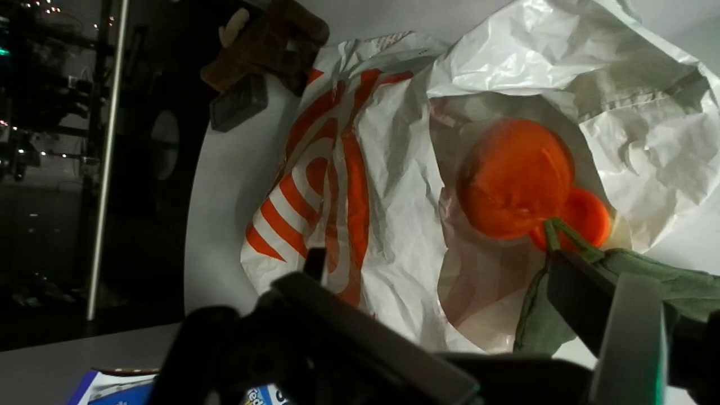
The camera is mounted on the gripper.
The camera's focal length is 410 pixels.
> Quick sanity check: the surface at x=391, y=245 more than 40 cm out from the camera? (Y/N)
N
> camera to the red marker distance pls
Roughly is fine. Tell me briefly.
I don't see a red marker.
